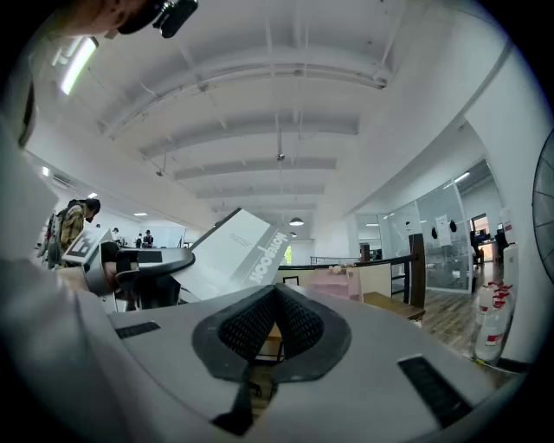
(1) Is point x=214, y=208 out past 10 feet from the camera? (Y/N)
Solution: Y
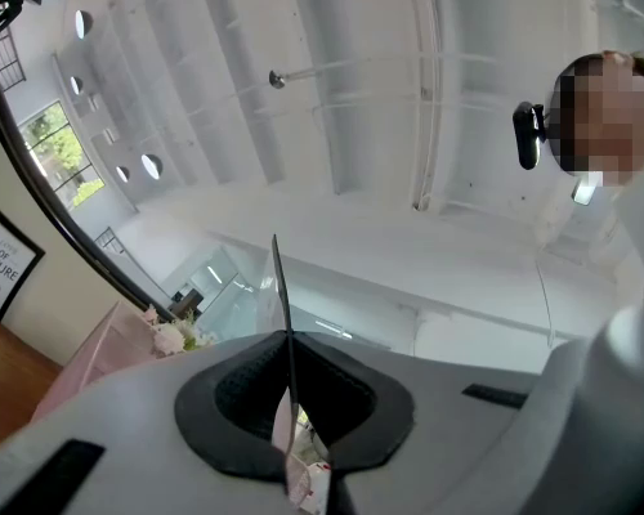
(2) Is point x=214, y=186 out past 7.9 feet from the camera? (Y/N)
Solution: Y
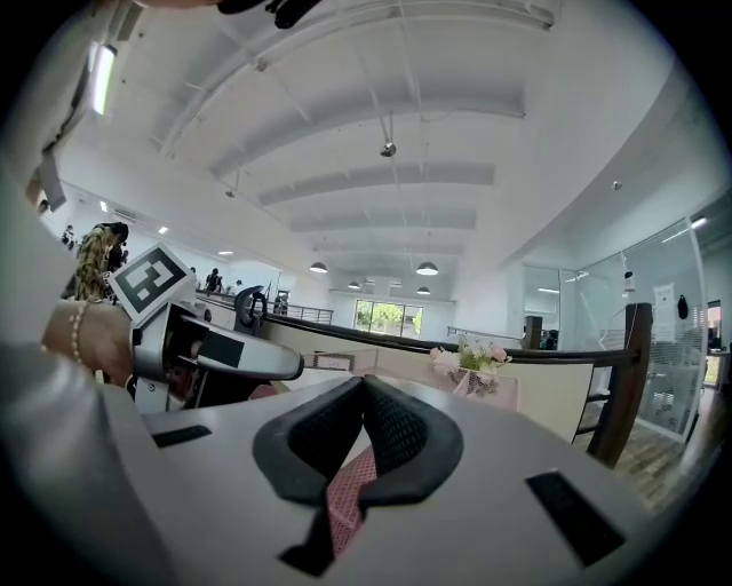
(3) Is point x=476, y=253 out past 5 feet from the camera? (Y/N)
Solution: Y
